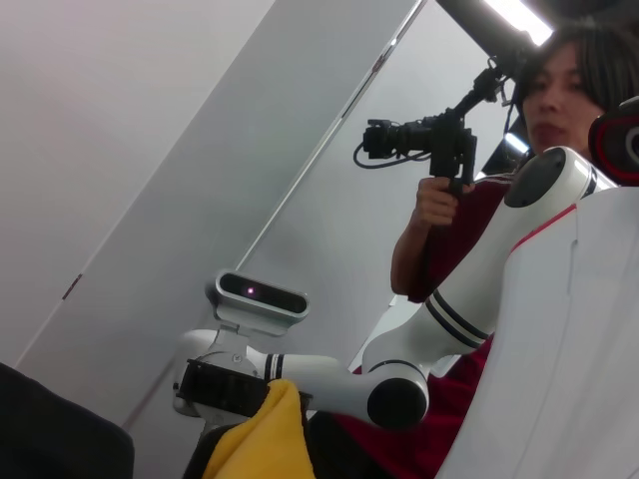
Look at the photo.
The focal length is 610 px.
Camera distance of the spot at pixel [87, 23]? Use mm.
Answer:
789 mm
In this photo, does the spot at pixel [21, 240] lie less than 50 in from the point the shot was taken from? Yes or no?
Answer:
yes
